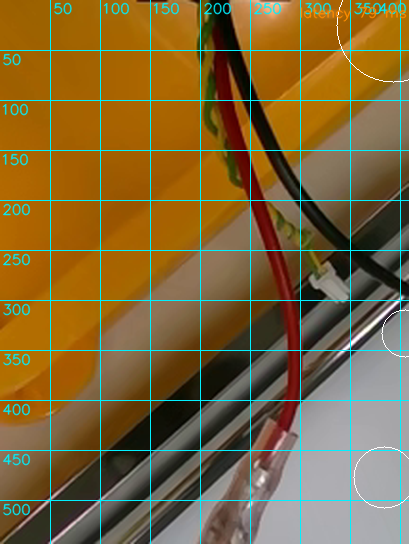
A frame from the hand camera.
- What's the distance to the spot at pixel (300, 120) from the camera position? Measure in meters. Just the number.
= 0.220
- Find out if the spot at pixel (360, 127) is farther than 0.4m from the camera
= no
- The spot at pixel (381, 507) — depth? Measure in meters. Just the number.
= 0.240
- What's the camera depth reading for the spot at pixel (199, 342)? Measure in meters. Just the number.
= 0.265
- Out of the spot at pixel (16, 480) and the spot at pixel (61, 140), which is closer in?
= spot at pixel (16, 480)
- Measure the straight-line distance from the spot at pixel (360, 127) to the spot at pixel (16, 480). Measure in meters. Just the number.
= 0.185
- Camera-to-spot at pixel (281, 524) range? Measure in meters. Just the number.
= 0.238
